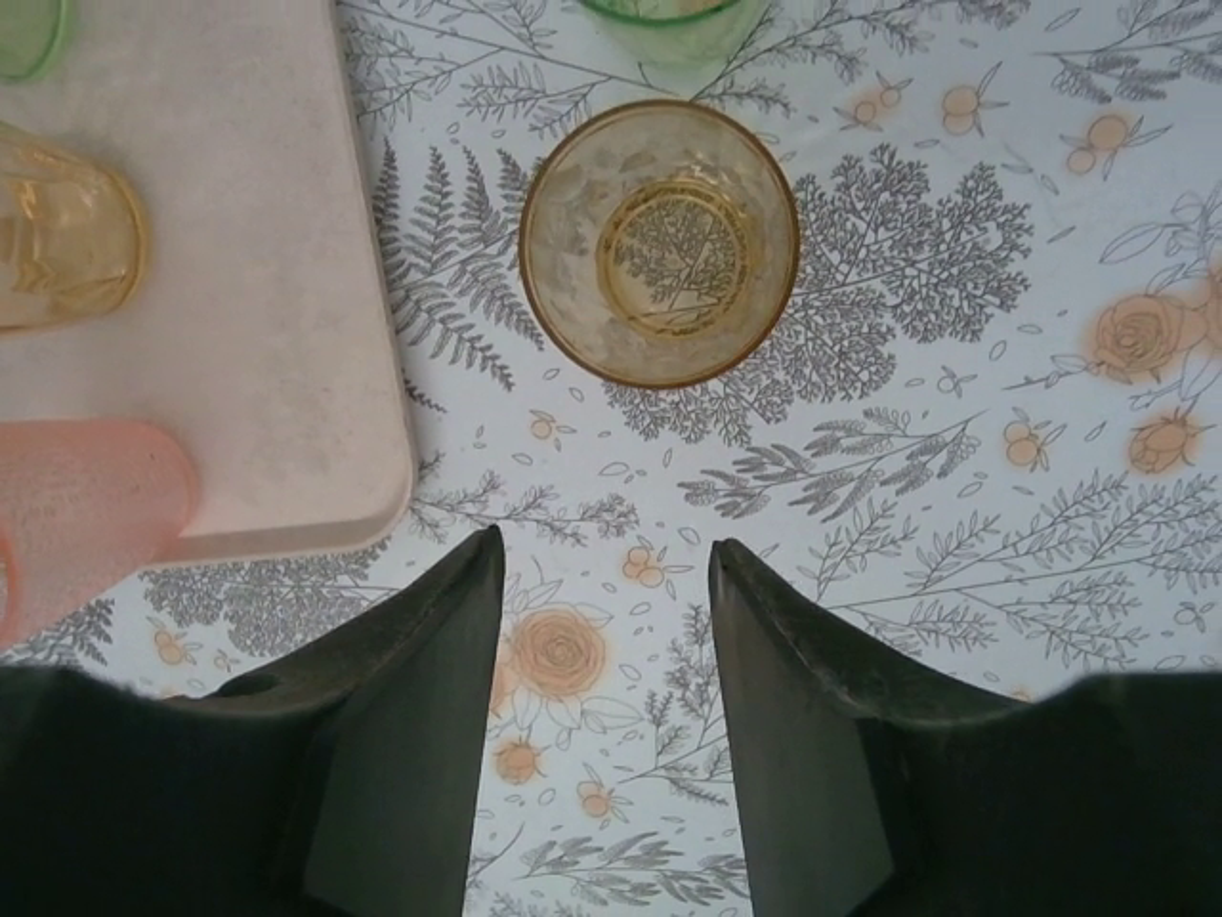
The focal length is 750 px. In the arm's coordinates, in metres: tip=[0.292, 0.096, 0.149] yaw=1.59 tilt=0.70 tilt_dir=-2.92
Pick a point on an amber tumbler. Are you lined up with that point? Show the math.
Amber tumbler: pixel (659, 241)
Spot straight below the gripper: (672, 439)
Offset right in the picture ≈ -0.006 m
Offset up in the picture ≈ 0.072 m
Picture right, in the arm's axes = (cos(yaw), sin(yaw)) = (cos(1.59), sin(1.59)) = (-0.019, 1.000)
Picture up, in the arm's axes = (-sin(yaw), cos(yaw)) = (-1.000, -0.019)
Move = offset right * picture right + offset up * picture up = -0.006 * (-0.019, 1.000) + 0.072 * (-1.000, -0.019) = (-0.072, -0.007) m
Target = tip + move = (0.292, 0.096) + (-0.072, -0.007) = (0.220, 0.089) m
Length of the move = sqrt((-0.072)^2 + (-0.007)^2) = 0.072 m
Lined up (within 0.02 m)? 0.072 >= 0.02, so no
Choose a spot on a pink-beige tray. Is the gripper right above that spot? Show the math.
Pink-beige tray: pixel (231, 325)
Spot straight below the gripper: (672, 439)
Offset right in the picture ≈ -0.173 m
Offset up in the picture ≈ 0.042 m
Picture right, in the arm's axes = (cos(yaw), sin(yaw)) = (cos(1.59), sin(1.59)) = (-0.019, 1.000)
Picture up, in the arm's axes = (-sin(yaw), cos(yaw)) = (-1.000, -0.019)
Move = offset right * picture right + offset up * picture up = -0.173 * (-0.019, 1.000) + 0.042 * (-1.000, -0.019) = (-0.039, -0.174) m
Target = tip + move = (0.292, 0.096) + (-0.039, -0.174) = (0.253, -0.078) m
Length of the move = sqrt((-0.039)^2 + (-0.174)^2) = 0.178 m
Lined up (within 0.02 m)? 0.178 >= 0.02, so no
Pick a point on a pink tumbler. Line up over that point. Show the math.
Pink tumbler: pixel (77, 526)
Spot straight below the gripper: (672, 439)
Offset right in the picture ≈ -0.185 m
Offset up in the picture ≈ -0.021 m
Picture right, in the arm's axes = (cos(yaw), sin(yaw)) = (cos(1.59), sin(1.59)) = (-0.019, 1.000)
Picture up, in the arm's axes = (-sin(yaw), cos(yaw)) = (-1.000, -0.019)
Move = offset right * picture right + offset up * picture up = -0.185 * (-0.019, 1.000) + (-0.021) * (-1.000, -0.019) = (0.025, -0.185) m
Target = tip + move = (0.292, 0.096) + (0.025, -0.185) = (0.317, -0.089) m
Length of the move = sqrt(0.025^2 + (-0.185)^2) = 0.187 m
Lined up before the move (within 0.02 m)? 0.187 >= 0.02, so no
